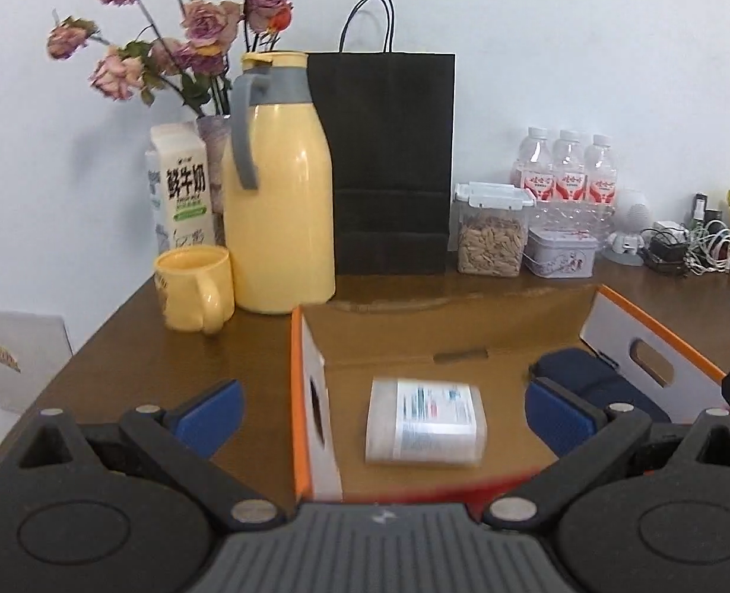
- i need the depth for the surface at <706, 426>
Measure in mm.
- 73 mm
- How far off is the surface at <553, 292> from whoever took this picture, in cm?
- 43 cm
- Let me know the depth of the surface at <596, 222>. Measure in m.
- 0.70 m
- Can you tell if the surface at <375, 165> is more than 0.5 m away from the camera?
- yes
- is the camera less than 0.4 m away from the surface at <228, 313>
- no
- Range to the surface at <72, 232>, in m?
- 0.76 m
